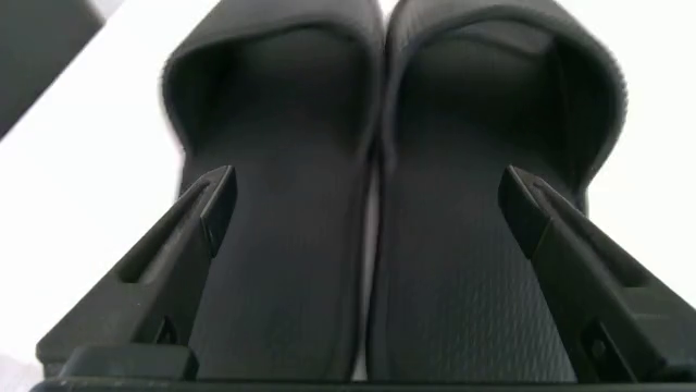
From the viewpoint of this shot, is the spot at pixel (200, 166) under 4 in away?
No
